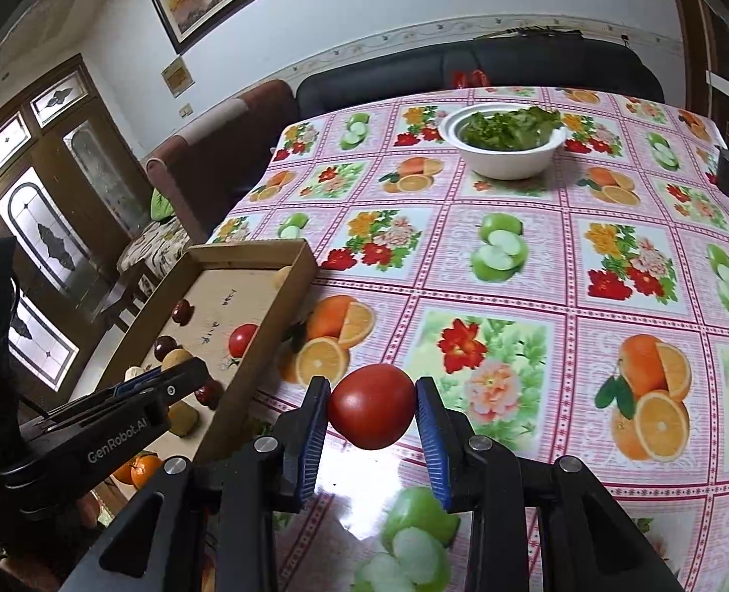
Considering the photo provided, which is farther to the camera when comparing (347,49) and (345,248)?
(347,49)

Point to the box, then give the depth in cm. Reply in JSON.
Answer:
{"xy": [291, 281], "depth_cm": 25.9}

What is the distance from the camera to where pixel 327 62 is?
140.2 centimetres

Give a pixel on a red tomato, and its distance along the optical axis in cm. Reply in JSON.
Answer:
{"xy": [372, 404], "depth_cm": 10.4}

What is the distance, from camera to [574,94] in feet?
1.084

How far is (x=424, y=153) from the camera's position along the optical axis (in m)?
0.395

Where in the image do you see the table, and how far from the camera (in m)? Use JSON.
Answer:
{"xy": [537, 272], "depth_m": 0.217}

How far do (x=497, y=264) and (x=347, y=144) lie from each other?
0.348m

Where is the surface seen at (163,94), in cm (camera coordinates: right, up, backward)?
(-170.6, 172.5, -179.6)

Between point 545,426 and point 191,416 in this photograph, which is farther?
point 191,416

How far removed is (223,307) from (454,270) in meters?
0.237

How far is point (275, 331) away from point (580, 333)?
0.231 metres

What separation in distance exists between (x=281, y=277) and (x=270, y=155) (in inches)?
57.94

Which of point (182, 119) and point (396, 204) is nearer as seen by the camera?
point (396, 204)

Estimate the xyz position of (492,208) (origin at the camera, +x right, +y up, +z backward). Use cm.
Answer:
(12.7, 8.8, -28.2)

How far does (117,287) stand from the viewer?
144.1cm

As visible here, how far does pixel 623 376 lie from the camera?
0.141 m

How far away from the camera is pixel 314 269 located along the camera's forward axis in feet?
0.971

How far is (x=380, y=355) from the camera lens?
0.217 m

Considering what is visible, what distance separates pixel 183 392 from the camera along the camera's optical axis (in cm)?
14.6
